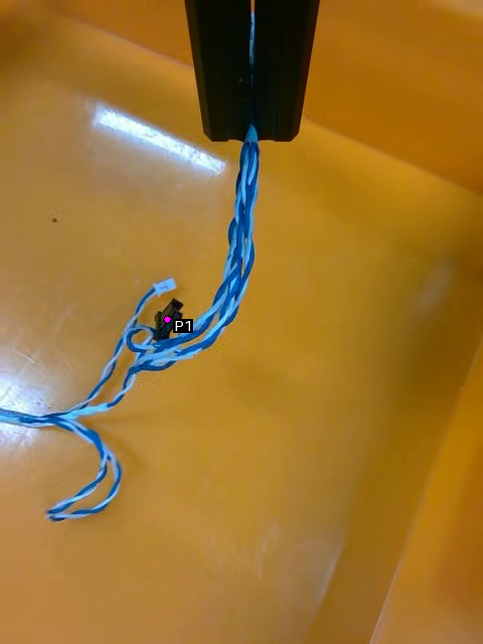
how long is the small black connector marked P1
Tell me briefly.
Probably 1.9 centimetres.

